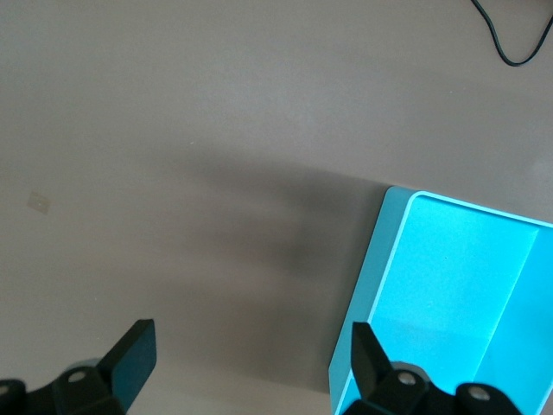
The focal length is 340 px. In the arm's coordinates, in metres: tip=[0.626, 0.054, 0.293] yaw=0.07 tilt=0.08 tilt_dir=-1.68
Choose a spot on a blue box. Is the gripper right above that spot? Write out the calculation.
Blue box: at (454, 291)
Spot straight below the gripper: (271, 212)
Error right in the image ≈ 0.256 m
Error up in the image ≈ -0.119 m
Image right, in the arm's axes = (cos(yaw), sin(yaw)) = (cos(0.07), sin(0.07)) = (0.998, 0.070)
Image up, in the arm's axes = (-sin(yaw), cos(yaw)) = (-0.070, 0.998)
Move = error right · image right + error up · image up = 0.256 · (0.998, 0.070) + (-0.119) · (-0.070, 0.998) = (0.264, -0.101) m
Goal = tip + move = (0.626, 0.054) + (0.264, -0.101) = (0.890, -0.047) m
Distance to move = √(0.264² + (-0.101)²) = 0.283 m
Lined up (within 0.02 m)? 0.283 ≥ 0.02, so no
